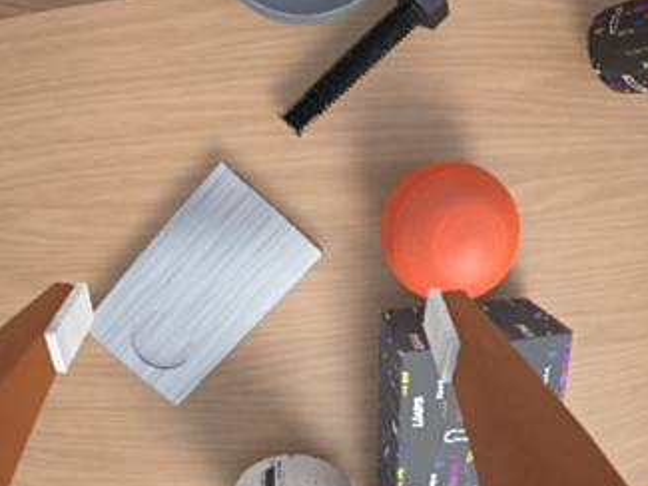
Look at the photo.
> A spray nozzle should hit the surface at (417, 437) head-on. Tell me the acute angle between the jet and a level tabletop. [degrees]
90
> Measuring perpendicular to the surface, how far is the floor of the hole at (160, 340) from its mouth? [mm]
3
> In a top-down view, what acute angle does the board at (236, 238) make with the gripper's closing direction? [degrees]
48
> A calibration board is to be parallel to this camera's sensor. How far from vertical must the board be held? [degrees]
77
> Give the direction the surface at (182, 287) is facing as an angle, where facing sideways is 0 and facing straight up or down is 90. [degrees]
90
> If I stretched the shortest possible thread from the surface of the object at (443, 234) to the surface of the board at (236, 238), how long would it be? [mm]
31
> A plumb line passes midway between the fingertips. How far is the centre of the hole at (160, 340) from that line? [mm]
93
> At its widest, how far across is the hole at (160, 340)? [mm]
34
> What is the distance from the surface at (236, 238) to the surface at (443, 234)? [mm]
104
